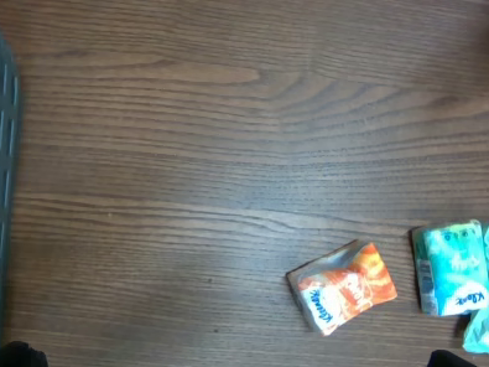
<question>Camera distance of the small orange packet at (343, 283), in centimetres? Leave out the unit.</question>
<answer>31.7</answer>
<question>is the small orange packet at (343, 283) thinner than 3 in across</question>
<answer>Yes.</answer>
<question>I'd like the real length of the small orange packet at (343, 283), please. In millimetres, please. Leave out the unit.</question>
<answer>77</answer>
